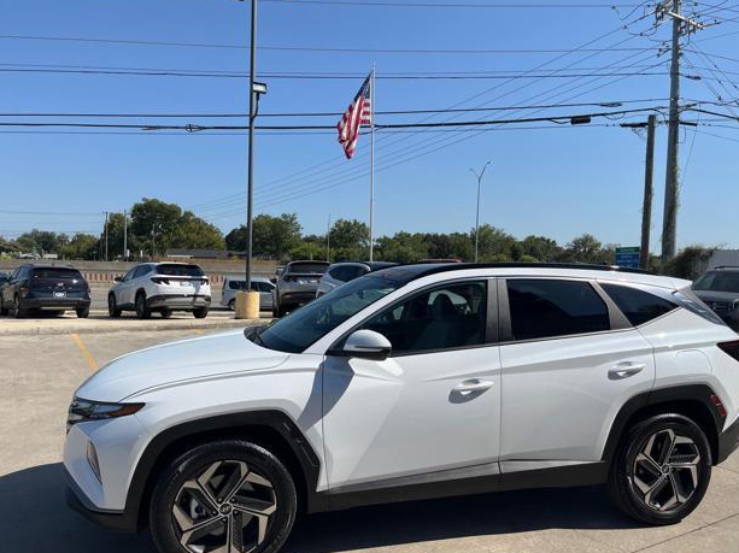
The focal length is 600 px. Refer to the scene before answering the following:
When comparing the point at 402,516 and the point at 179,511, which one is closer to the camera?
the point at 179,511

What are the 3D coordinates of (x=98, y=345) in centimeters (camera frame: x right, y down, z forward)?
(-547, 139, 1202)

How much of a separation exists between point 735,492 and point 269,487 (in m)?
3.71

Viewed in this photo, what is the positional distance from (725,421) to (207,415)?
3452 millimetres

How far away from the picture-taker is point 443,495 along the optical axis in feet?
11.6

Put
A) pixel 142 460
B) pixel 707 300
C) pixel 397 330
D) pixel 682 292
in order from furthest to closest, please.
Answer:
1. pixel 707 300
2. pixel 682 292
3. pixel 397 330
4. pixel 142 460

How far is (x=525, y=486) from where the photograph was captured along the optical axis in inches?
146

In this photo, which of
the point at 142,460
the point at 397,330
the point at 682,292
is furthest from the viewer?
the point at 682,292

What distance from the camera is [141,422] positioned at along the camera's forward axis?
10.2ft

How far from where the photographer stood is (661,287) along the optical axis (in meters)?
4.26

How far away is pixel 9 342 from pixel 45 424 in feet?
23.1

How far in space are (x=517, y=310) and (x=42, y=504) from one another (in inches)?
142

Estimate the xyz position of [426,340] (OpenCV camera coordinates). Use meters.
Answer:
(0.35, 0.39, 3.67)

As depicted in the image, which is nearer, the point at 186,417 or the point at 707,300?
the point at 186,417

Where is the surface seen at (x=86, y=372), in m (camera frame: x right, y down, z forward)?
(-4.23, 1.44, 8.88)

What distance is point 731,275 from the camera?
14041mm

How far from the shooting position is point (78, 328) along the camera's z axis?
13.7 m

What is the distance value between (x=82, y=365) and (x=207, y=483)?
23.9 ft

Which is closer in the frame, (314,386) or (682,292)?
(314,386)

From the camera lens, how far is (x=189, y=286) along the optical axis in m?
17.2

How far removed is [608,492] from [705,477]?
27.2 inches

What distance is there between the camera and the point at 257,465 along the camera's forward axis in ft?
10.7

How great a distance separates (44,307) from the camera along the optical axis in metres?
17.1
